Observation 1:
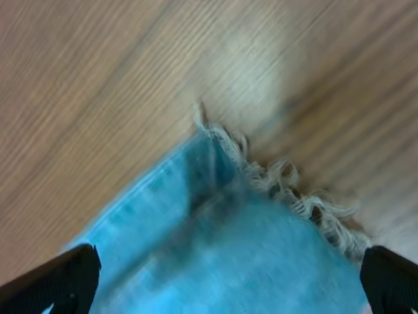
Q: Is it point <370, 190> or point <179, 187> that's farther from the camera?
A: Point <179, 187>
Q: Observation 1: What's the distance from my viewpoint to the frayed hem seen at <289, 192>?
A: 16.0 cm
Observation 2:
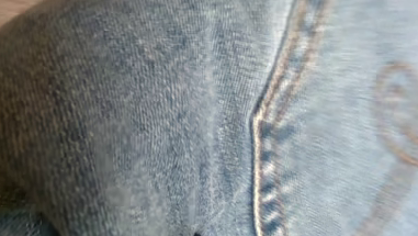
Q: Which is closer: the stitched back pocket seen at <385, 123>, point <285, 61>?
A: Point <285, 61>
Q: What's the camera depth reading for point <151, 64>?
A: 11.5 cm
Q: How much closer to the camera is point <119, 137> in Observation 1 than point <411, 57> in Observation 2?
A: 6.8 cm
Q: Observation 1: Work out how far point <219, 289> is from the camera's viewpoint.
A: 18.5 cm
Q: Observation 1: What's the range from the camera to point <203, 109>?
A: 16.3 cm
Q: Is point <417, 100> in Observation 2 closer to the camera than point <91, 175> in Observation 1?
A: No
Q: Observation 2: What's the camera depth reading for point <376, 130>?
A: 22.4 cm
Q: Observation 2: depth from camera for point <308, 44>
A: 18.1 cm
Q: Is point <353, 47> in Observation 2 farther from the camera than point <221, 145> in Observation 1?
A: Yes
